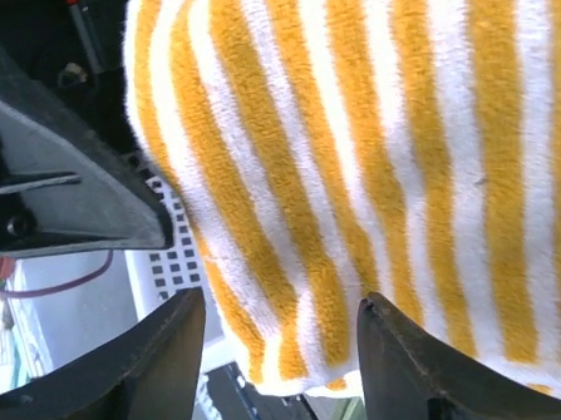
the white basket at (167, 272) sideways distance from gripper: left by 90 millimeters
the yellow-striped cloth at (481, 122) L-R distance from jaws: right by 47 millimeters
